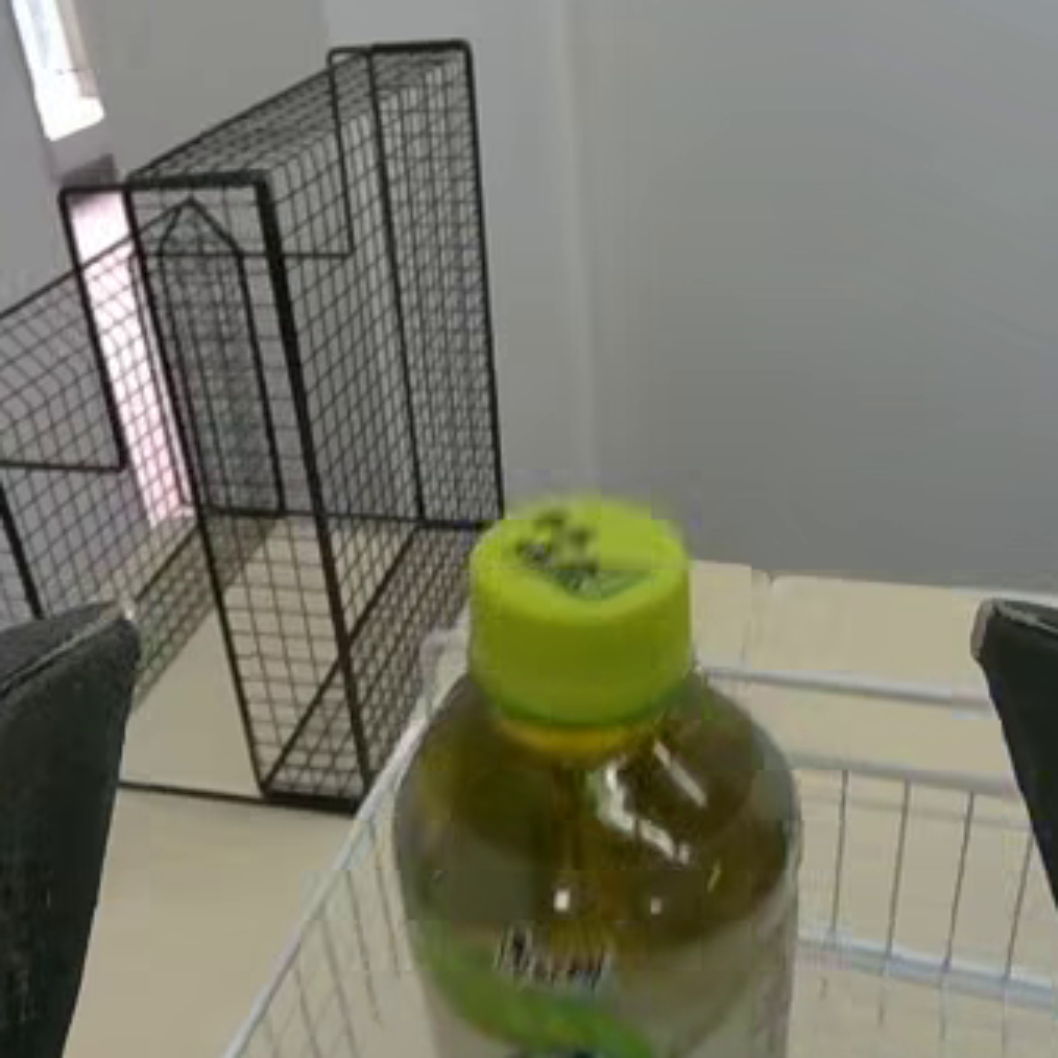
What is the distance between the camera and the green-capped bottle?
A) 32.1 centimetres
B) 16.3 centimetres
B
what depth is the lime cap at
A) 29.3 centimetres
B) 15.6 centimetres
B
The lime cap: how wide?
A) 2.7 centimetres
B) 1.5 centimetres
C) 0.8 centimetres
A
